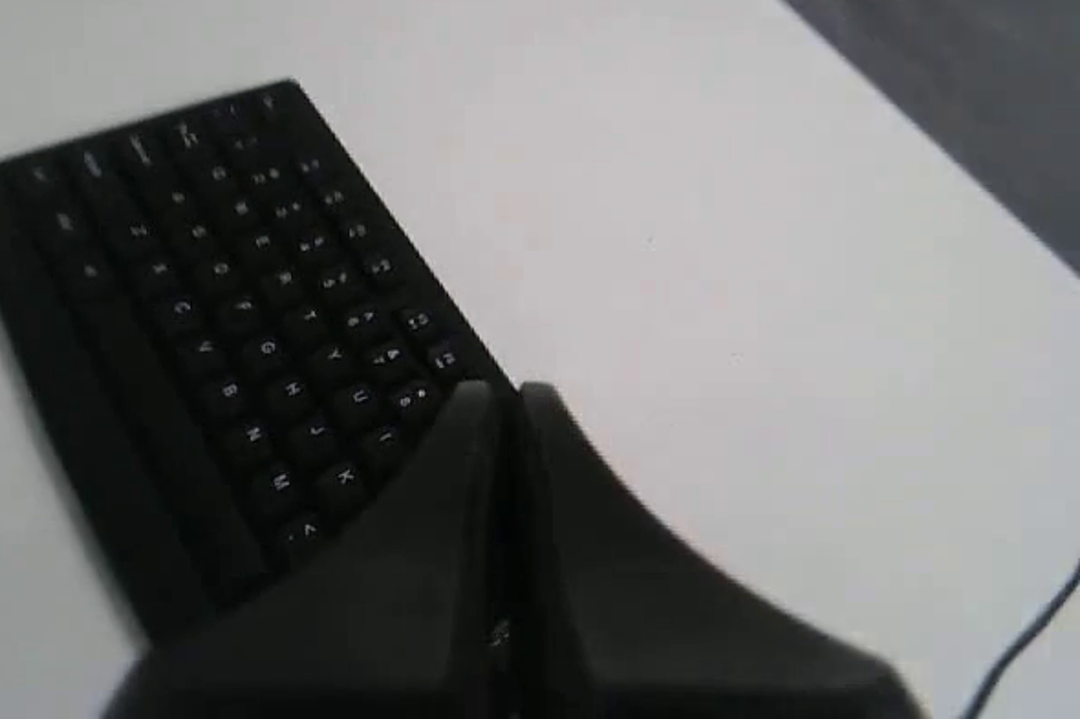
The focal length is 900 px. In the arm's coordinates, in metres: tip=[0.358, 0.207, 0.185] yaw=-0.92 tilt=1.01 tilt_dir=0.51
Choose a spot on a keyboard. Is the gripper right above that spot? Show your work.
Keyboard: pixel (202, 317)
Going straight down, the gripper lands: below the image
Gap right in the image ≈ -0.066 m
Gap up in the image ≈ 0.133 m
Image right, in the arm's axes = (cos(yaw), sin(yaw)) = (cos(-0.92), sin(-0.92)) = (0.606, -0.796)
Image up, in the arm's axes = (-sin(yaw), cos(yaw)) = (0.796, 0.606)
Move = gap right × image right + gap up × image up = -0.066 × (0.606, -0.796) + 0.133 × (0.796, 0.606) = (0.066, 0.133) m
Goal = tip + move = (0.358, 0.207) + (0.066, 0.133) = (0.424, 0.340) m
Distance to move = √(0.066² + 0.133²) = 0.148 m
Lined up (within 0.02 m)? 0.148 ≥ 0.02, so no
